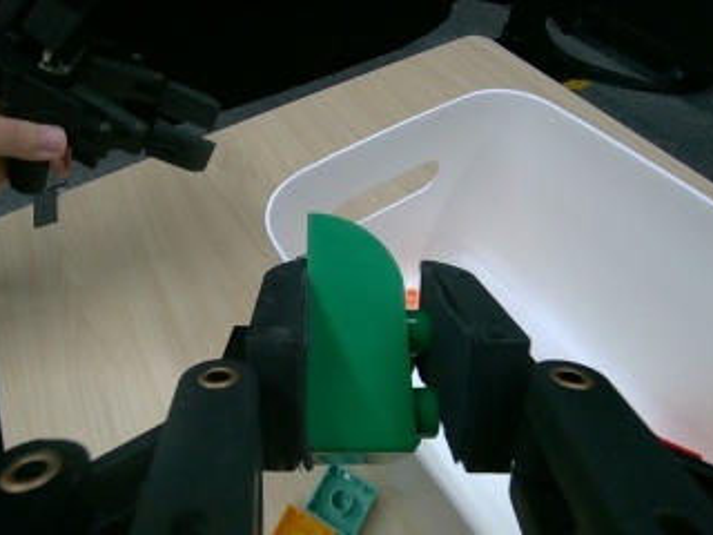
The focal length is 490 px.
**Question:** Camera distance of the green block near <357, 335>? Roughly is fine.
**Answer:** 4 in

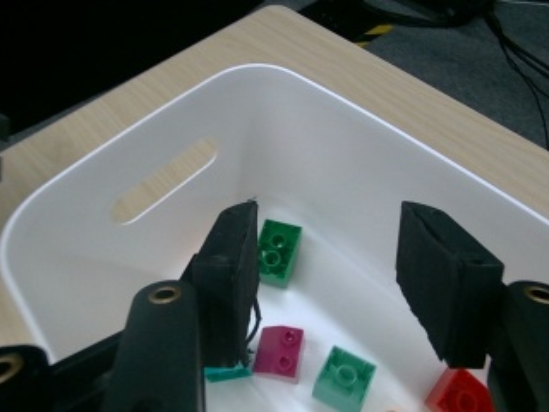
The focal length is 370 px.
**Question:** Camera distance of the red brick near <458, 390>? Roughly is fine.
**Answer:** 9 in

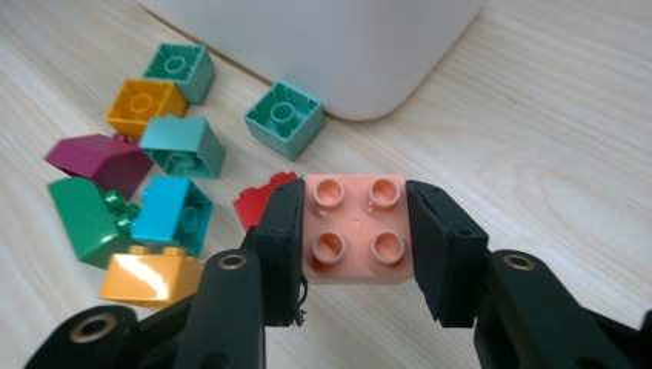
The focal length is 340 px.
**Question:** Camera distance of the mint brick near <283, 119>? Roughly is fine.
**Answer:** 8 in

